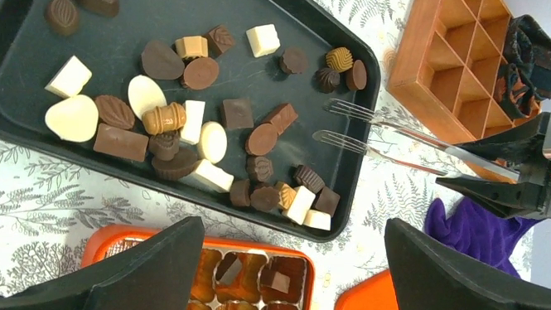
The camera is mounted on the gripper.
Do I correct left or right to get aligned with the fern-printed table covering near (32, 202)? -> The fern-printed table covering near (32, 202)? left.
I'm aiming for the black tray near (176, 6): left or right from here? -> The answer is left.
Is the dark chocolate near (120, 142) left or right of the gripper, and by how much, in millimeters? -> For the dark chocolate near (120, 142): 133 mm left.
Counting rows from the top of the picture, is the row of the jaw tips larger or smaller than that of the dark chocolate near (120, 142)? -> The row number is larger for the jaw tips.
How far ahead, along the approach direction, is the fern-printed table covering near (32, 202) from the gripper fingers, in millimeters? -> Roughly 66 mm.
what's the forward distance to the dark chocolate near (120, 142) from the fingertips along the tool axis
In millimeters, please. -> It's 111 mm.
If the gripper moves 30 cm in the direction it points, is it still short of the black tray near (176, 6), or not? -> No.
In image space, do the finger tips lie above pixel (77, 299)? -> Yes.
